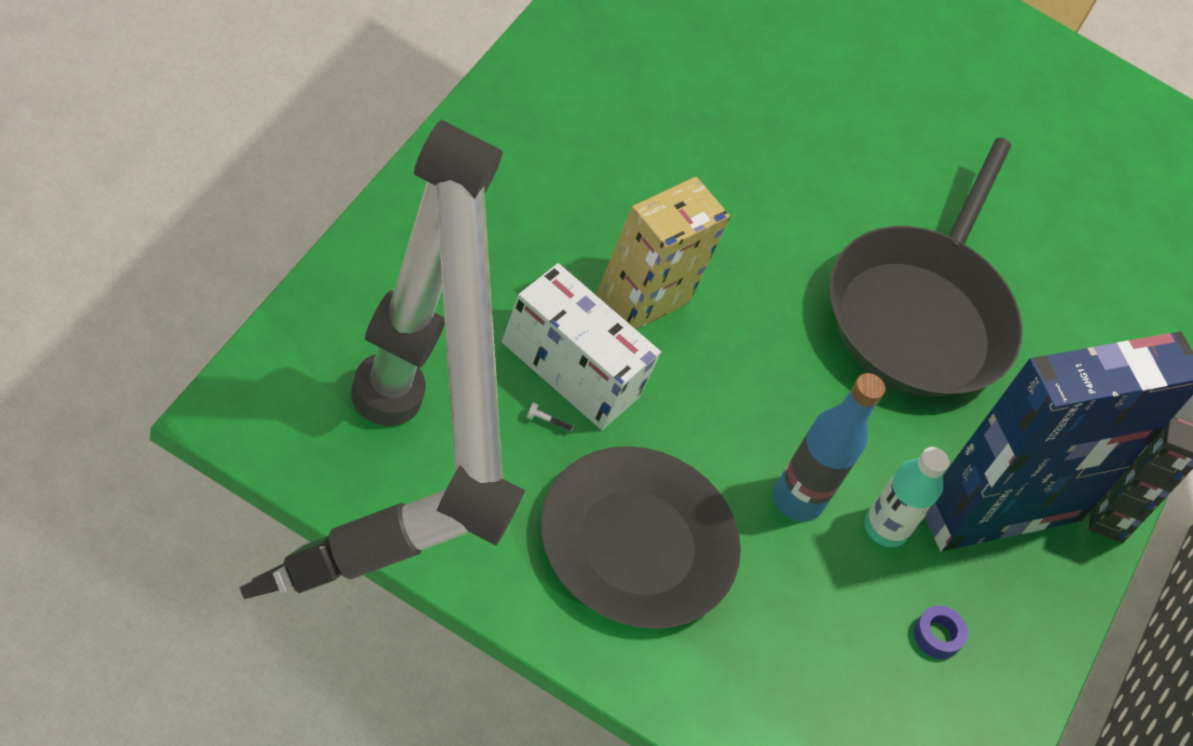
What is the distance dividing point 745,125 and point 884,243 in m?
0.24

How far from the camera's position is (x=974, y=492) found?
215.9cm

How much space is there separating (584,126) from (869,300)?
405 mm

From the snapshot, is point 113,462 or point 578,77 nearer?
point 578,77

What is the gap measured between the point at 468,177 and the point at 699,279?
1.694 feet

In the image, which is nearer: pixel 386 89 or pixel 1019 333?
pixel 1019 333

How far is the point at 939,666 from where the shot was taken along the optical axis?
216.1 centimetres

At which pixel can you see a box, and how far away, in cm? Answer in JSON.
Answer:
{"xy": [663, 253], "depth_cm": 218.1}

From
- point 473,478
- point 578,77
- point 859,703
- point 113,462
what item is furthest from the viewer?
point 113,462

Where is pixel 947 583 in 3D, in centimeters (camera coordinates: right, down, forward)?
(38.6, 23.1, 222.2)

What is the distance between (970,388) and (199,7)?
5.594ft

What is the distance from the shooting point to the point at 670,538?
85.19 inches

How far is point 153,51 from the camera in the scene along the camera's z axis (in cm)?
338.0

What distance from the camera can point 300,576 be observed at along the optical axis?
6.178 feet

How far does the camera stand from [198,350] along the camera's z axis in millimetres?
3081

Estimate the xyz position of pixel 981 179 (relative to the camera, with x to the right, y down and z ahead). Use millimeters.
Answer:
(475, -238, 2488)

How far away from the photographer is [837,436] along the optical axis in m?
2.10

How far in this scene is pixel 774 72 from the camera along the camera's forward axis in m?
2.59
